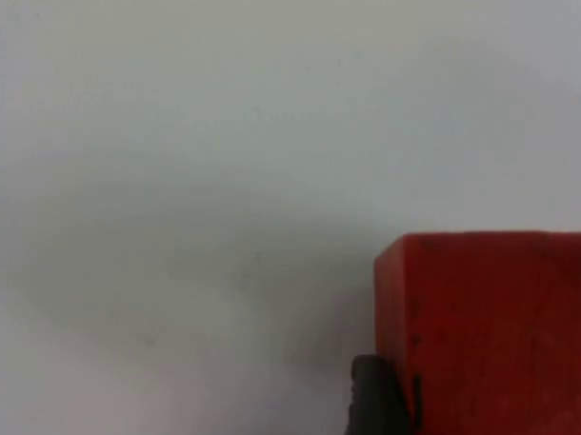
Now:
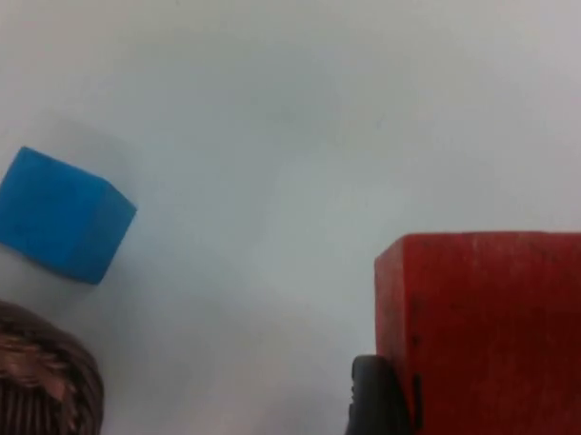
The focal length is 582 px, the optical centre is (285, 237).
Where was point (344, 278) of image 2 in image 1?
[326, 206]
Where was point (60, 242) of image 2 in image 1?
out of view
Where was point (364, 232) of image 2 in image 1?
[361, 105]
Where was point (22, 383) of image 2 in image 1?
out of view
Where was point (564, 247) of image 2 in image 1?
on the gripper
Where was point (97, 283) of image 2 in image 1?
out of view
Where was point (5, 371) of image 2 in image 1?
out of view
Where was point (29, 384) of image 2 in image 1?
out of view
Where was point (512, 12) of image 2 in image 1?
out of view
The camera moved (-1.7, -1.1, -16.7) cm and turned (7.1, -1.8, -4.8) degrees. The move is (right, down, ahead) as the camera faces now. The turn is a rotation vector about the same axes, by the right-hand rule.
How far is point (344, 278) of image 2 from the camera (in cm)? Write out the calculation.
Match in image 1: (326, 206)
Lens distortion: small
With the camera's turn undone = (326, 206) rotated by (-7.1, 1.8, 4.8) degrees = (344, 282)
Shift in y = 282 − 278 = 4 px, too small to triangulate
Depth by eye ≈ 31.6 cm
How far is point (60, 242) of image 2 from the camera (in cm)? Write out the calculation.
Match in image 1: out of view, so can't triangulate
Depth by eye ≈ 27.6 cm
